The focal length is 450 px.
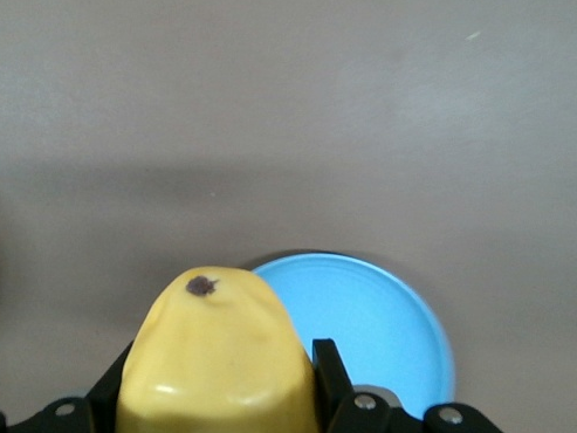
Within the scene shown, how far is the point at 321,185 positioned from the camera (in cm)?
36.5

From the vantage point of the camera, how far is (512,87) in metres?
0.344

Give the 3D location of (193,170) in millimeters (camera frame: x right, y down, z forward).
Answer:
(-78, -38, 367)

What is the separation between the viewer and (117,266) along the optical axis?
386 millimetres

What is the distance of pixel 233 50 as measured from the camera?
348 mm

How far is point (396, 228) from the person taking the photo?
1.208ft

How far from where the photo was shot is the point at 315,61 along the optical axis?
34.7cm

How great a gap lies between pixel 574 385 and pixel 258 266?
0.273 meters

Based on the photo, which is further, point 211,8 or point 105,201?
point 105,201

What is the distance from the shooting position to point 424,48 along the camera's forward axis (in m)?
0.341

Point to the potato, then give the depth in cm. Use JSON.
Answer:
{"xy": [215, 378], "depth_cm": 12.7}

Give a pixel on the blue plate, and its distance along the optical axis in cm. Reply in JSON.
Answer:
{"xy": [375, 309], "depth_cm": 37.6}

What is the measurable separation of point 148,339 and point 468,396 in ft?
1.104

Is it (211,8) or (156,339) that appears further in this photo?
(211,8)

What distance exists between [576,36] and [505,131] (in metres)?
0.083

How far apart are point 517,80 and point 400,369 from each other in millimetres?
243

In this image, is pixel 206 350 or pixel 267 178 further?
pixel 267 178

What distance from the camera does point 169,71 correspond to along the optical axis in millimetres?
353

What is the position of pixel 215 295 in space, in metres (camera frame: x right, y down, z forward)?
(-0.023, 0.025, 0.146)
